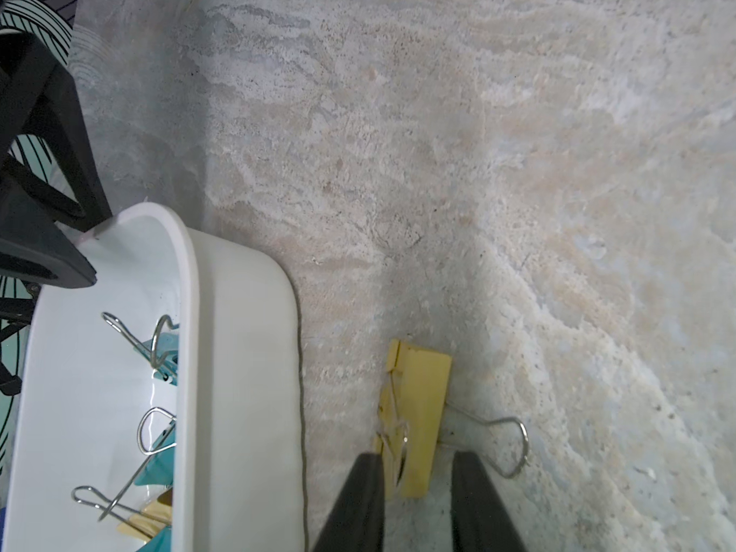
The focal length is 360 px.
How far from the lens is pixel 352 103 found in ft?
0.64

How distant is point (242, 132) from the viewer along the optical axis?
0.25m

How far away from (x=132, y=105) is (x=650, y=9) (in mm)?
423

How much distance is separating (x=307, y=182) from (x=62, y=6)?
596mm

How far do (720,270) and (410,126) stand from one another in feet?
0.43

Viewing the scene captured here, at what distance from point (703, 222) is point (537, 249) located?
5.0 centimetres

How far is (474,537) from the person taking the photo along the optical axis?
6.6 centimetres

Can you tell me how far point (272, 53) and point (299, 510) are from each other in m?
0.25

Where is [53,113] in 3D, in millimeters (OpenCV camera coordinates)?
(-117, -58, 152)

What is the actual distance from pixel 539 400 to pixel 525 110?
0.10 meters

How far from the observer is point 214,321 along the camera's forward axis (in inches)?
5.73

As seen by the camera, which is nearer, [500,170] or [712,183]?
[712,183]

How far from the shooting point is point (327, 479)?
0.574ft

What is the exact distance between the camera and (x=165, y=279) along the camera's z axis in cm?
24.3

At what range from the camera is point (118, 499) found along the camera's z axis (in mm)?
243

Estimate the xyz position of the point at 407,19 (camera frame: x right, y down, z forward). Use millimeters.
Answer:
(21, -122, 179)

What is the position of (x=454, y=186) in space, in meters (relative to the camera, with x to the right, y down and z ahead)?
(0.038, -0.036, 0.152)

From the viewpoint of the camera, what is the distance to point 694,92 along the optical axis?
10.3 cm

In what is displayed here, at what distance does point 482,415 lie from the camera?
5.27 inches

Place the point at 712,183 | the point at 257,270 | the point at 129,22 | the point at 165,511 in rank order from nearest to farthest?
1. the point at 712,183
2. the point at 257,270
3. the point at 165,511
4. the point at 129,22

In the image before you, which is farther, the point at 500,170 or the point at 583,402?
the point at 500,170

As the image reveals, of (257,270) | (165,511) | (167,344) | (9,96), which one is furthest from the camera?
(167,344)

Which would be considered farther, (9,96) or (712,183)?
(9,96)
